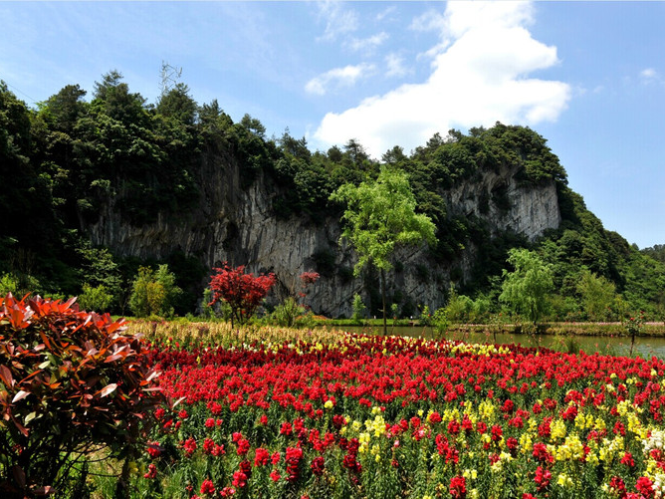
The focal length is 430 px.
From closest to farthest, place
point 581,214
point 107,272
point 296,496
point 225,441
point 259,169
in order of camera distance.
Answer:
1. point 296,496
2. point 225,441
3. point 107,272
4. point 259,169
5. point 581,214

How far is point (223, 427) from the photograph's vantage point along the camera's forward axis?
190 inches

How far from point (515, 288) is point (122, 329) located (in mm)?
39134

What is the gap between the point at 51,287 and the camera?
23.5 meters

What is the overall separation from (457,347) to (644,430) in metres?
6.52

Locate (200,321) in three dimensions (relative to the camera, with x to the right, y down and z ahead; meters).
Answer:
(-5.85, 3.17, 18.79)

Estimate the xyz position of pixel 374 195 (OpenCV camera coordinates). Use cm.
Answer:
(236, -301, 2384)

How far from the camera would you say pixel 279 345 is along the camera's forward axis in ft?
34.2

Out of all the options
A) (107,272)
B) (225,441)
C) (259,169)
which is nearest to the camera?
(225,441)

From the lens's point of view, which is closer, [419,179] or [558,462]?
[558,462]

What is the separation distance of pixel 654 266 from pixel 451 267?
39.4m

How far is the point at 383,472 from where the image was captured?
342cm

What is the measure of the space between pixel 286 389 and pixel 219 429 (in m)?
1.63

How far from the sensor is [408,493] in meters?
3.58

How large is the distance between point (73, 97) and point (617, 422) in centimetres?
4015

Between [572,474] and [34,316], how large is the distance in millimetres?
4083

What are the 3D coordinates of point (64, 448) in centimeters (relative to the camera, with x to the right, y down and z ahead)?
(-167, 124, 263)

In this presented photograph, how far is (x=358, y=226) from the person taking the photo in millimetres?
25438

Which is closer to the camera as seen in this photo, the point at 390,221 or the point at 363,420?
the point at 363,420

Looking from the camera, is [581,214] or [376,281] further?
[581,214]

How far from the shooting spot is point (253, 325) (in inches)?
598

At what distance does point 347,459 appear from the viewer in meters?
3.19

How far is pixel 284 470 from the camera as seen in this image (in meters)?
3.39
